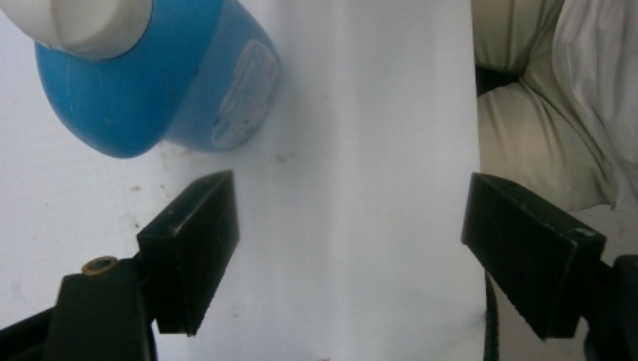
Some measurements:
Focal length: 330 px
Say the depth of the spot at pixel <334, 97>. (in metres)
approx. 0.263 metres
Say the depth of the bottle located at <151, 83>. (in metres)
approx. 0.101 metres
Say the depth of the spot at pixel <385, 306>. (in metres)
approx. 0.285 metres
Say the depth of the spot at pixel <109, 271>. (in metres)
approx. 0.062 metres
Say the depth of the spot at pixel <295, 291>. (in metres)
approx. 0.284 metres
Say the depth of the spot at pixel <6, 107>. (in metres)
approx. 0.265 metres
